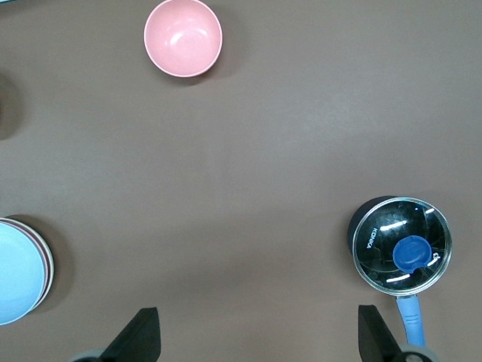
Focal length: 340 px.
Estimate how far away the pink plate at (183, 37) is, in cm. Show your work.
True size ≈ 13.4 cm
Opposite edges: (144, 36), (222, 36)
Size in pixels = 222 − 144 = 78 px
Depth = focal length × true size ÷ size in pixels = 340 × 13.4 ÷ 78 = 58.4 cm
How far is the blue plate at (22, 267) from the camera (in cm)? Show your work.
True size ≈ 15.8 cm
Opposite edges: (22, 233), (22, 316)
Size in pixels = 316 − 233 = 83 px
Depth = focal length × true size ÷ size in pixels = 340 × 15.8 ÷ 83 = 64.7 cm
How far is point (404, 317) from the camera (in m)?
0.602
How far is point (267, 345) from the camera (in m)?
0.677
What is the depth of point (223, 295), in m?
0.670
